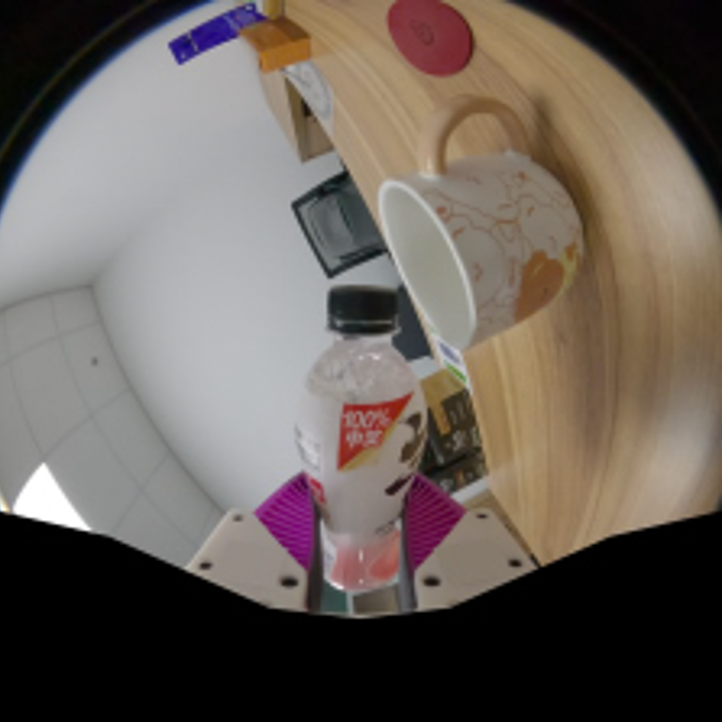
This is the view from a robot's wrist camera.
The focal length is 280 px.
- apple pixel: Not in this picture.
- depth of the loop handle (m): 0.07
